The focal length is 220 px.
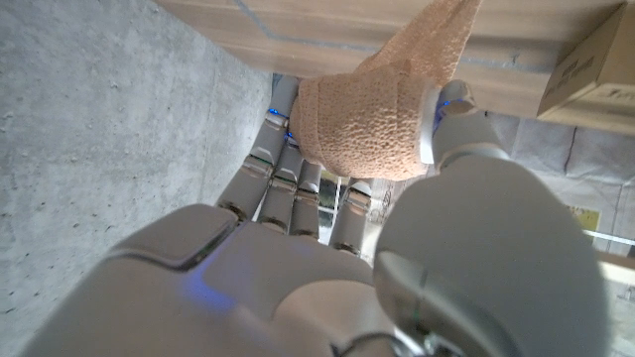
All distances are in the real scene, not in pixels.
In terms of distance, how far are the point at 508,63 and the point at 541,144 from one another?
33.6 cm

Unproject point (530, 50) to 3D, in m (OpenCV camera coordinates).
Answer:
(0.275, -0.166, 0.291)

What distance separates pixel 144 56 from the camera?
0.451 metres

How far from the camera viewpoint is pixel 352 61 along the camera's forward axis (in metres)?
0.483

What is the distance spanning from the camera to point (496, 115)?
569 mm

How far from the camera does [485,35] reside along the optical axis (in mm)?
286

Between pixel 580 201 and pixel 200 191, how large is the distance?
99.3 centimetres

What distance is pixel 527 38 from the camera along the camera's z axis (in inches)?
10.69

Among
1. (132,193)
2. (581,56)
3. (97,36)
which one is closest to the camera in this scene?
(581,56)

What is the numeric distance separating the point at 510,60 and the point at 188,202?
2.541 feet

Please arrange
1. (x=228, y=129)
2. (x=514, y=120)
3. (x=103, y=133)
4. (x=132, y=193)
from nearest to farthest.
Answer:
(x=103, y=133) → (x=132, y=193) → (x=514, y=120) → (x=228, y=129)

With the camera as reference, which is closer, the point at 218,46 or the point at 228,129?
the point at 218,46

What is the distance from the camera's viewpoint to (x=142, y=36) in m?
0.440

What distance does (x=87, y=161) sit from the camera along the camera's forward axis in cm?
40.9

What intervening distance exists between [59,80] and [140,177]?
0.667 ft

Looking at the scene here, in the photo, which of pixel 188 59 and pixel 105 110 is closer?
pixel 105 110

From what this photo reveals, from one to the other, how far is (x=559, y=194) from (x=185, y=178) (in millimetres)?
958

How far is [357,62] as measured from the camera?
482mm

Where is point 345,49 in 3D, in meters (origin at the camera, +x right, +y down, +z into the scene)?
(0.047, -0.245, 0.427)

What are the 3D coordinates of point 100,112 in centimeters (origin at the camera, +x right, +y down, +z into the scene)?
(-41.0, -12.6, 40.9)

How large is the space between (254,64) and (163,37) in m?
0.275

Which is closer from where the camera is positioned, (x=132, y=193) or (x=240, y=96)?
(x=132, y=193)

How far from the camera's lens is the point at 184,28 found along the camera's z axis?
1.673ft
